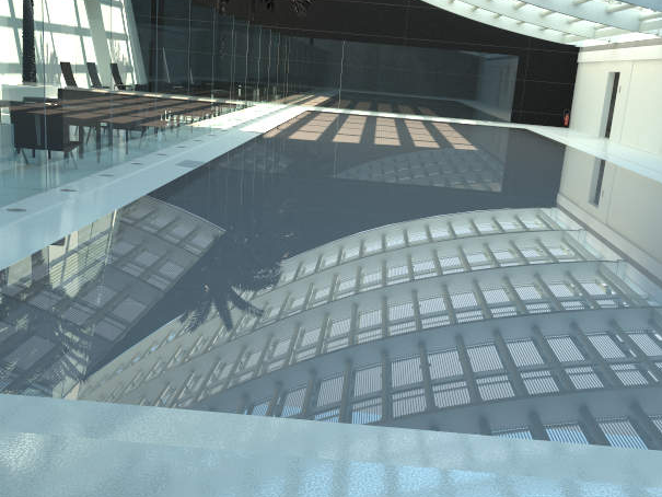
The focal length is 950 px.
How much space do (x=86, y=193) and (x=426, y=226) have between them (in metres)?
4.05

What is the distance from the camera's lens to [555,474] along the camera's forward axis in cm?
420

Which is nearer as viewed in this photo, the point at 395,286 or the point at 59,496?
the point at 59,496

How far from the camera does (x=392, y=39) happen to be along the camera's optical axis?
135 feet

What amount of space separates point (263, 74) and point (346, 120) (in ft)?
10.5

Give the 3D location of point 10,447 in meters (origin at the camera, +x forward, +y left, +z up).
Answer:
(4.01, 1.37, -0.84)

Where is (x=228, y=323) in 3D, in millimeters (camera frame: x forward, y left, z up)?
(6431, 691, -506)

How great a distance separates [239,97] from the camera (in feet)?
88.2

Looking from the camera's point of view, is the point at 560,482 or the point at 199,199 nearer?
the point at 560,482

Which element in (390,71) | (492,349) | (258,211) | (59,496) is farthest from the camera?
(390,71)

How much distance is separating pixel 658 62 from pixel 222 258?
23830 millimetres

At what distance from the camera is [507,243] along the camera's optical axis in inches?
418

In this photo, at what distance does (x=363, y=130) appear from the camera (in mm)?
28617

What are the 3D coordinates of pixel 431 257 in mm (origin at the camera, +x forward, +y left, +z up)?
(9417, -986, -99)

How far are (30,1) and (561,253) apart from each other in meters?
6.25

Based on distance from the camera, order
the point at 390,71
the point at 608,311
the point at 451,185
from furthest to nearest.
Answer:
1. the point at 390,71
2. the point at 451,185
3. the point at 608,311

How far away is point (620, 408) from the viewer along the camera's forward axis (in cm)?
526

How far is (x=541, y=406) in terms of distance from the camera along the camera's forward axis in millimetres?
5196

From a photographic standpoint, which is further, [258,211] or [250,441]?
[258,211]

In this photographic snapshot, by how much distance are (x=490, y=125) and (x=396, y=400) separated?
1369 inches

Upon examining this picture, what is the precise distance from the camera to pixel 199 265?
8.21m

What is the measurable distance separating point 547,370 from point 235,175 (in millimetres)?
9623

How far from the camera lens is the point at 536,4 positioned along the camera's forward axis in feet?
93.4
